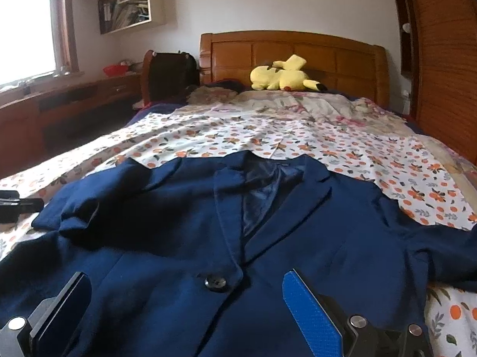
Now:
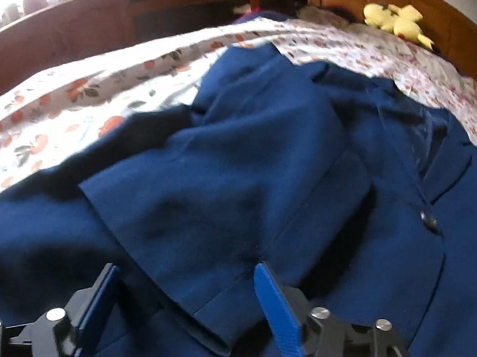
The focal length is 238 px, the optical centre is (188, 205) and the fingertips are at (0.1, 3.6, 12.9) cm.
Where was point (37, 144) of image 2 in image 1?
out of view
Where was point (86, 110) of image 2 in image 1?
[0, 235]
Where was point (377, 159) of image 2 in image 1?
[194, 242]
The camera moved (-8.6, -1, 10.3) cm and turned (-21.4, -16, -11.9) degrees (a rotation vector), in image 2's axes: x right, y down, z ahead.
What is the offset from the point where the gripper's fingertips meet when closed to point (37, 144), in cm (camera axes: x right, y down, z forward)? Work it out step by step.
In image 1: out of view, so can't triangulate
Depth ≈ 23.9 cm
Right of the camera ≈ -18.4 cm
Down from the camera ≈ -7.5 cm
Offset = (right, down, depth) - fingertips = (-18.4, -7.5, 23.9) - (0.1, 3.6, 12.9) = (-18.5, -11.1, 11.0) cm
Between the fingers? no
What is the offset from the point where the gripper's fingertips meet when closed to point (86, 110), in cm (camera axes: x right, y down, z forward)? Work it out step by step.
In image 1: (0, 235)
Lens distortion: too large to triangulate
Depth ≈ 28.3 cm
Right of the camera ≈ -14.0 cm
Down from the camera ≈ -13.0 cm
Offset = (right, down, depth) - fingertips = (-14.0, -13.0, 28.3) - (0.1, 3.6, 12.9) = (-14.1, -16.6, 15.4) cm
Between the fingers? no
